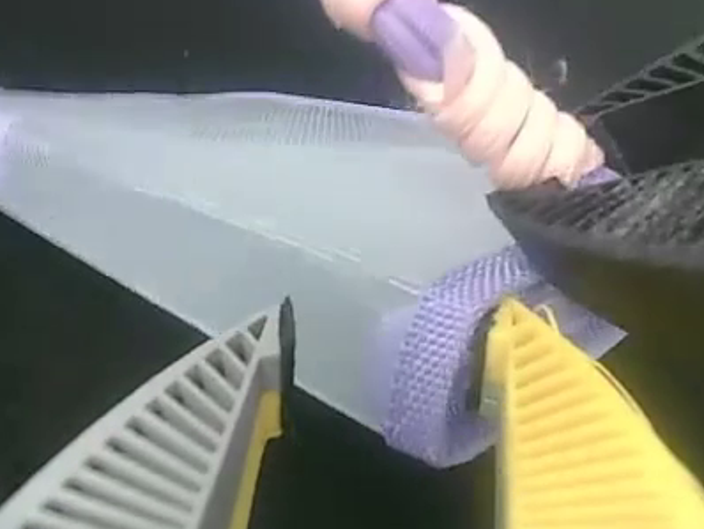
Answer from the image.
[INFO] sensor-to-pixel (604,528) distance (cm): 8.3
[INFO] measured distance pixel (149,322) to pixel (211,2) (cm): 18.9
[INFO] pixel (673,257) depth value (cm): 8.7
